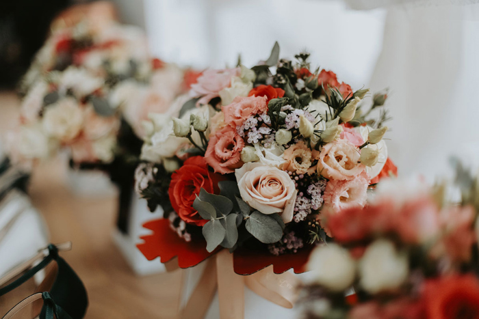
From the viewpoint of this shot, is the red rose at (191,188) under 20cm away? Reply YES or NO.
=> NO
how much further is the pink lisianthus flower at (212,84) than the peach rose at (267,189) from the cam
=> About 8.3cm
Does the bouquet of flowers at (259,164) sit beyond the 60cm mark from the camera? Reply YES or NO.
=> NO
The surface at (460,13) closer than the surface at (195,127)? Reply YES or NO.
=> NO
